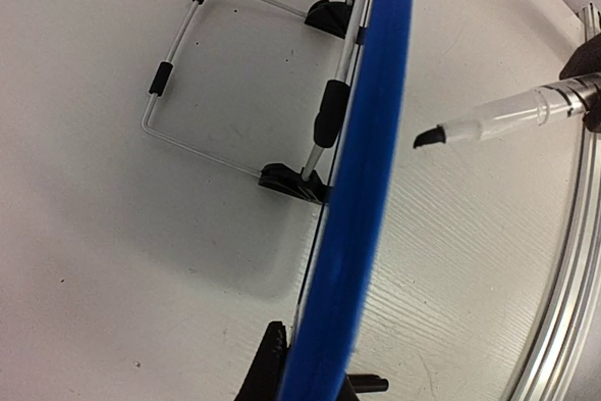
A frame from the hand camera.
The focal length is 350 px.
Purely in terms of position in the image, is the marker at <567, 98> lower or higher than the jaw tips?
higher

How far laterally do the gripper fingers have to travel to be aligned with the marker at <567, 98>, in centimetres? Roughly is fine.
7 cm to the right

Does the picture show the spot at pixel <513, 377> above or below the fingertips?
below

